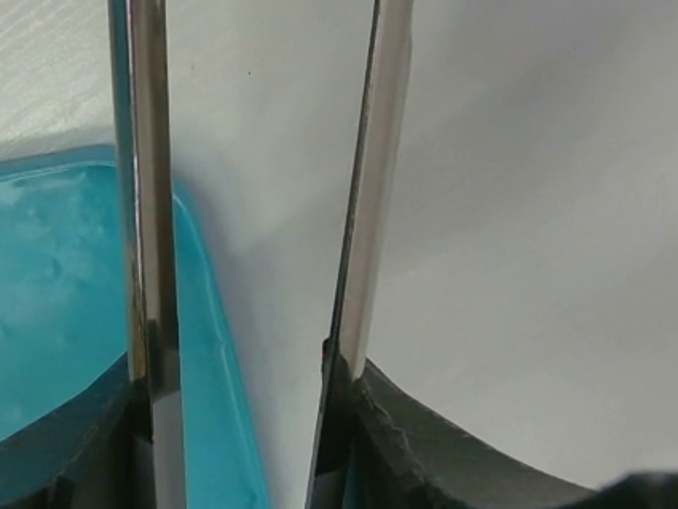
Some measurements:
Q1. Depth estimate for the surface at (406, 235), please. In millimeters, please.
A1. It's 189 mm away.

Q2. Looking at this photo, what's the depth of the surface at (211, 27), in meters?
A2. That's 0.154 m.

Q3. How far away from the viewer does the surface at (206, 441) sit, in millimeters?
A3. 209 mm from the camera.

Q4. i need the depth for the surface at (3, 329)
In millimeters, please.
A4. Its depth is about 178 mm.

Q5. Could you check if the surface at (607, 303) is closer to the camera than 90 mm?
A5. No

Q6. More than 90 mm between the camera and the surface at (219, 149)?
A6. Yes

